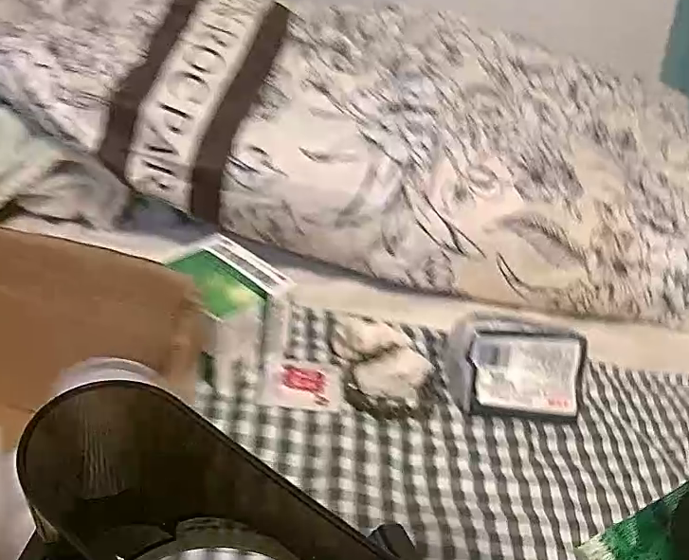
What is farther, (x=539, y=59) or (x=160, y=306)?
(x=539, y=59)

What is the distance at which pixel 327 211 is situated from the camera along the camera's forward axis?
0.556 m

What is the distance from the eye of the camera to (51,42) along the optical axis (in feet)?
1.764

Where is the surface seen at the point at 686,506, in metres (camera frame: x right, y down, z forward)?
(0.089, 0.050, 0.120)

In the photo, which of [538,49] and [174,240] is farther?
[538,49]

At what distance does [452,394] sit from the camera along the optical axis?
49.0 centimetres

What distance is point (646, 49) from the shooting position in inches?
47.46

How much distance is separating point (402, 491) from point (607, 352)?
1.142ft

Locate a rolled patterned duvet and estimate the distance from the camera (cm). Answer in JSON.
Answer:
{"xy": [431, 153], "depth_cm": 59.3}

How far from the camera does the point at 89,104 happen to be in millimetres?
511

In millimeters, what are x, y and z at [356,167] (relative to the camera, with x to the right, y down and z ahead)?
(14, -108, 554)

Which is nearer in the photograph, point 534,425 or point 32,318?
point 32,318

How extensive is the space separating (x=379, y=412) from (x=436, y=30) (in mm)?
554

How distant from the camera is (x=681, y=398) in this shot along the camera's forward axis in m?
0.558

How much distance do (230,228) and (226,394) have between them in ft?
0.664

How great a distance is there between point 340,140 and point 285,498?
0.487 m

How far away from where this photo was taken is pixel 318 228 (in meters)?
0.564

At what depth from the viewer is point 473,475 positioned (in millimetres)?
415
